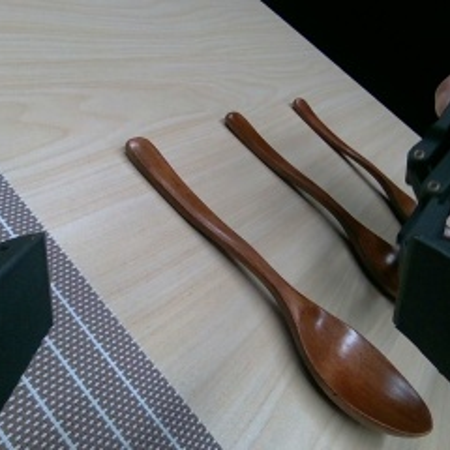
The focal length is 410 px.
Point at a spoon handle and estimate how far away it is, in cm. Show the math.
Pixel: (145, 154)
Edges: (128, 141), (294, 311)
Size in the image = √((294 - 128)² + (311 - 141)²) = 238 px
True size ≈ 11.6 cm
Depth = focal length · true size / size in the image = 410 · 11.6 / 238 = 20.0 cm
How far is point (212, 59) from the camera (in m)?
0.35
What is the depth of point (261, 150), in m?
0.27
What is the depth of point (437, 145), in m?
0.20
